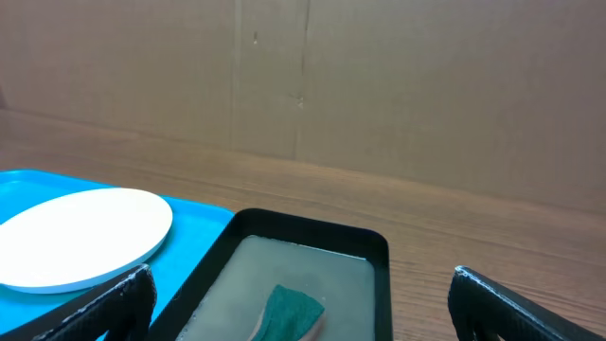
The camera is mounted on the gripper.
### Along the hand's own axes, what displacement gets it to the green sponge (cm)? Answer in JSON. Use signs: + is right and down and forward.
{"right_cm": -0.9, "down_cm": 17.7, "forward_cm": 13.0}

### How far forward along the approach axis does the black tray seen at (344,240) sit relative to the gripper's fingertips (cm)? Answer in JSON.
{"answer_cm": 23.9}

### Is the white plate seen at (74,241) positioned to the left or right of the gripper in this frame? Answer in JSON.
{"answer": "left"}

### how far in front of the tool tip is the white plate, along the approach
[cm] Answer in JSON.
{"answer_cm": 22.0}

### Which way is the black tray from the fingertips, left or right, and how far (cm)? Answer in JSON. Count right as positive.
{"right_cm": 5.3}

